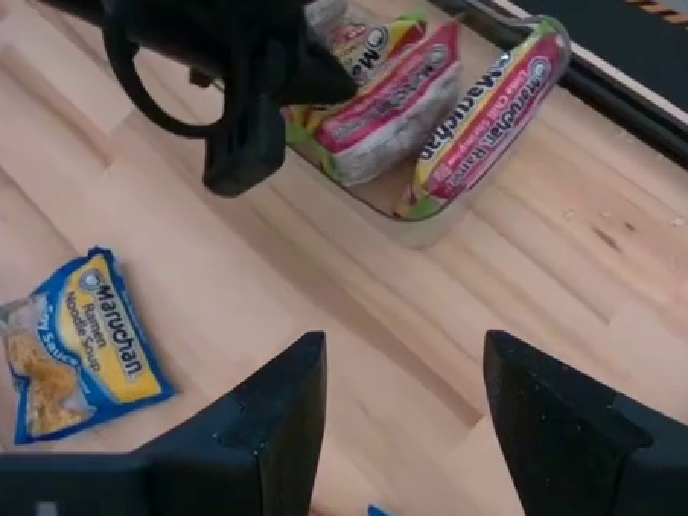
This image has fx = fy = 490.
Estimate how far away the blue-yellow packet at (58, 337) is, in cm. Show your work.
Physical size ≈ 12.1 cm
Endpoints: (37, 288), (97, 423)
Apparent size = √((97 − 37)² + (423 − 288)²) = 148 px
Depth = focal length × physical size / apparent size = 490 × 12.1 / 148 = 40.1 cm
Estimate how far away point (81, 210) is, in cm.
45.6
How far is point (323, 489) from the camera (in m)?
0.37
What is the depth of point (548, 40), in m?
0.31
